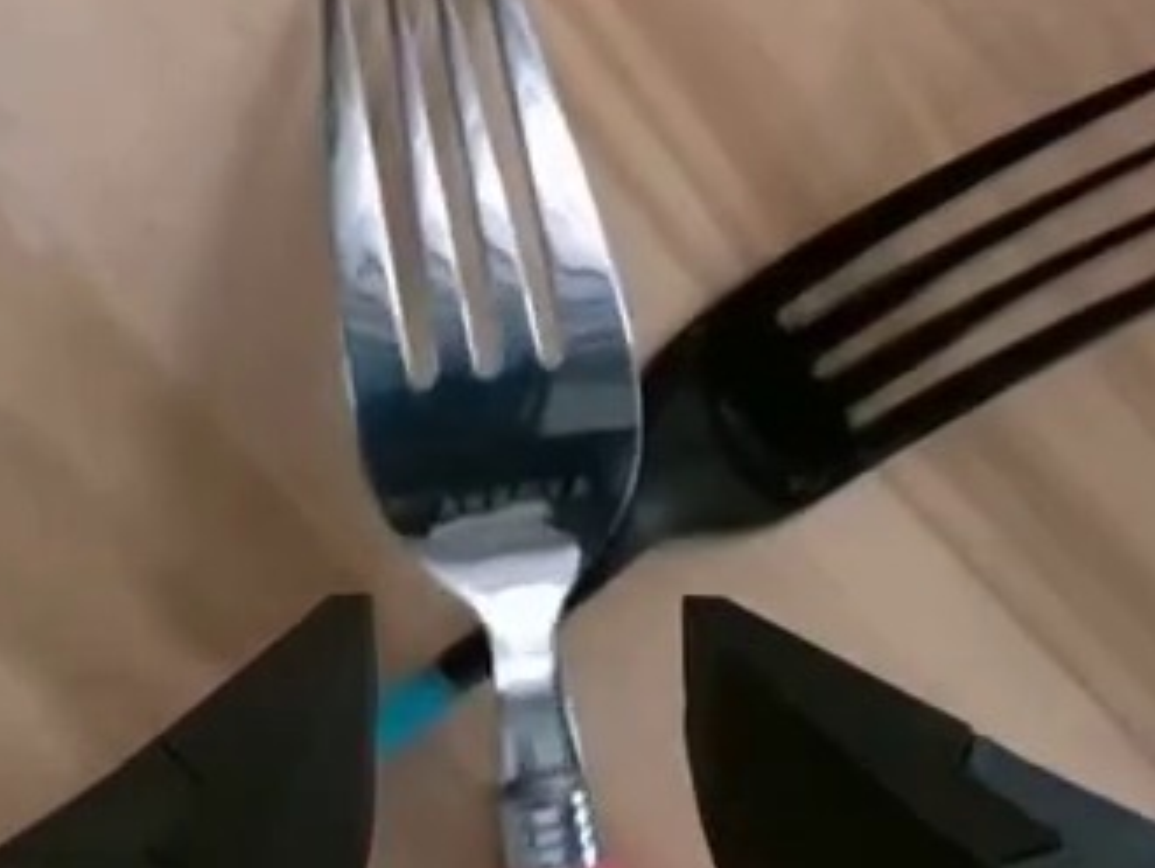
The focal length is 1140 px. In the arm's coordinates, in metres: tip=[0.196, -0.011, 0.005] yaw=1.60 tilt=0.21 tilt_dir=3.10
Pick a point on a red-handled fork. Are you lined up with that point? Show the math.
Red-handled fork: at (502, 442)
Where the gripper would land: (537, 619)
Gap right in the picture ≈ -0.003 m
Gap up in the picture ≈ 0.018 m
Picture right, in the arm's axes = (cos(yaw), sin(yaw)) = (cos(1.60), sin(1.60)) = (-0.029, 1.000)
Picture up, in the arm's axes = (-sin(yaw), cos(yaw)) = (-1.000, -0.029)
Move = gap right × picture right + gap up × picture up = -0.003 × (-0.029, 1.000) + 0.018 × (-1.000, -0.029) = (-0.018, -0.004) m
Target = tip + move = (0.196, -0.011) + (-0.018, -0.004) = (0.178, -0.015) m
Distance to move = √((-0.018)² + (-0.004)²) = 0.018 m
Lined up (within 0.02 m)? 0.018 < 0.02, so yes
